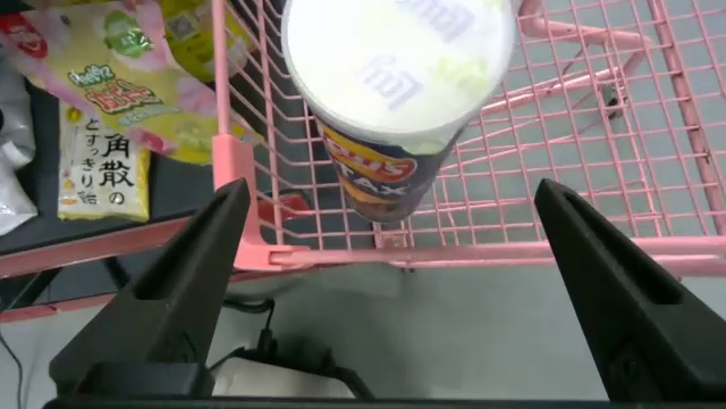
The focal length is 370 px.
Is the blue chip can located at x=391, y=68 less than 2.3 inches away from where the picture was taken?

nope

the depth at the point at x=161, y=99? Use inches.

13.0 inches

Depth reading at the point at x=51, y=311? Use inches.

39.4 inches

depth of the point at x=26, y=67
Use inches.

13.0 inches

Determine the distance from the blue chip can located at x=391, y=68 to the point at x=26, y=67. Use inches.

15.4 inches

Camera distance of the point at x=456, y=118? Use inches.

3.9 inches

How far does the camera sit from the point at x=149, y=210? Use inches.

18.3 inches

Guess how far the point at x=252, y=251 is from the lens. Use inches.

7.7 inches

